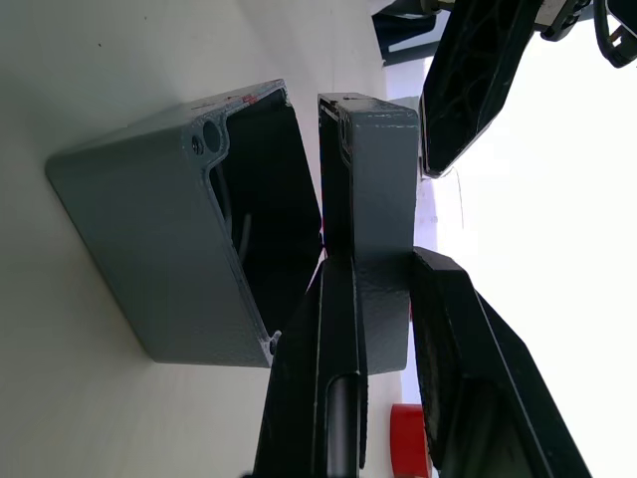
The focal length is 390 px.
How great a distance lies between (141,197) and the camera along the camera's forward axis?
9.5 centimetres

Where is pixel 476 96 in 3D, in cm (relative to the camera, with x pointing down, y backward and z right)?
(-4.7, -13.1, 5.3)

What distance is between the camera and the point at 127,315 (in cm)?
11.7

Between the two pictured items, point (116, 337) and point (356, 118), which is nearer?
point (356, 118)

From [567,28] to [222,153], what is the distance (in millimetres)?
152

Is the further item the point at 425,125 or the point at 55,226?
the point at 425,125

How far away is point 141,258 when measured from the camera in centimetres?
10.4

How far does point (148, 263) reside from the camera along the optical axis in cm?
10.4

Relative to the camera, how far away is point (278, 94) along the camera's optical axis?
0.15m

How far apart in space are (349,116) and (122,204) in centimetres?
6.0

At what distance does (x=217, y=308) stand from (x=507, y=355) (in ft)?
0.24

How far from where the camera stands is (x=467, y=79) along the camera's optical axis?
5.25 inches

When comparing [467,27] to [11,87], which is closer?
[11,87]

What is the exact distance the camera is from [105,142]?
9.7 centimetres

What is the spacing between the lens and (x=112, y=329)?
114 mm

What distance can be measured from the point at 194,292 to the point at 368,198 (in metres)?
0.05

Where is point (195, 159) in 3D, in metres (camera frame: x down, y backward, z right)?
(-0.017, -0.089, -0.029)

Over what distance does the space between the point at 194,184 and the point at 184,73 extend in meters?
0.10

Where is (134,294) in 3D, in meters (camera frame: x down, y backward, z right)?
(0.017, -0.111, -0.054)

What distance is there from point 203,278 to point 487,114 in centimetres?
10.5

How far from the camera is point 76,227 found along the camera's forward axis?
0.343 ft
